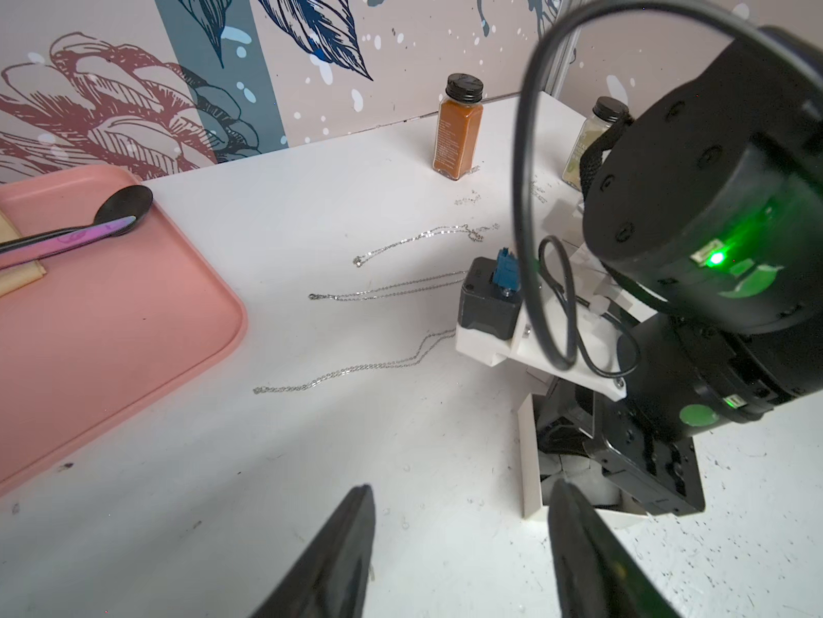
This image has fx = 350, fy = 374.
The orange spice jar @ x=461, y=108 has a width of 1.9 inches.
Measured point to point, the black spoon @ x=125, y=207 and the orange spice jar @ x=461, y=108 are 13.4 inches apart.
